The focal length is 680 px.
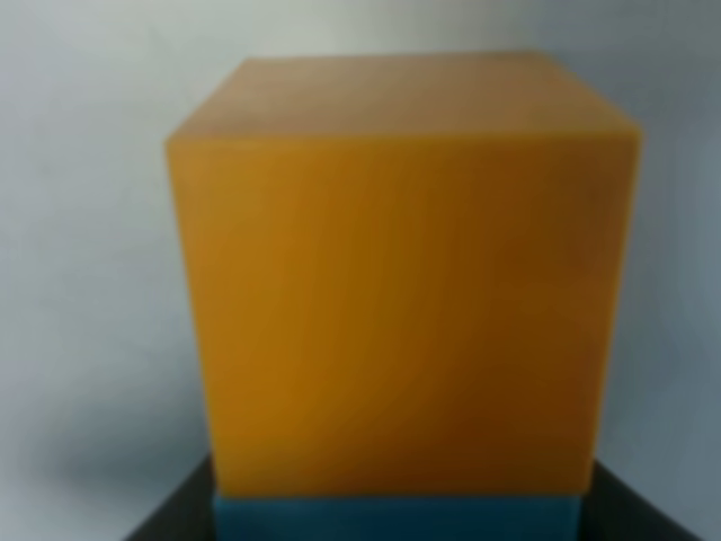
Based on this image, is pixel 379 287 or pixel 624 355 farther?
pixel 624 355

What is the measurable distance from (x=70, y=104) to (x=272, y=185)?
46 mm

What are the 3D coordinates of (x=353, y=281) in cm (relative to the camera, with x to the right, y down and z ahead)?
(-0.1, 0.1, 7.6)

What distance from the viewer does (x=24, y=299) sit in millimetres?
113

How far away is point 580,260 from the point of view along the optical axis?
7.5 cm

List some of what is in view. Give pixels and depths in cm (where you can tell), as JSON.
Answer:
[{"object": "small matte orange cube", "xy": [401, 271], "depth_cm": 7.5}, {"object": "small matte cyan cube", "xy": [394, 516]}]

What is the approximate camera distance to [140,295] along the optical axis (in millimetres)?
114

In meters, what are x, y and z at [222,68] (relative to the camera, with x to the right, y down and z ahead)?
(-0.020, -0.029, 0.099)

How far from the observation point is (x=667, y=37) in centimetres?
9.5

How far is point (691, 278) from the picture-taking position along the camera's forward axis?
0.367 ft

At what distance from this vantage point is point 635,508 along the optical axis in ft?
0.334

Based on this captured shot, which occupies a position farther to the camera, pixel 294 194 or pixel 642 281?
pixel 642 281

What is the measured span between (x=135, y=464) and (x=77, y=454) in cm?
3.7

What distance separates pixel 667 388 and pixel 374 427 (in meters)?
0.063

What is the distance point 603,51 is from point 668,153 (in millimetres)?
19

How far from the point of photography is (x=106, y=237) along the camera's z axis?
109 millimetres

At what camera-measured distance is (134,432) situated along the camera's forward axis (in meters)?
0.127

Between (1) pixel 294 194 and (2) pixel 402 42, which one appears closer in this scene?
(1) pixel 294 194
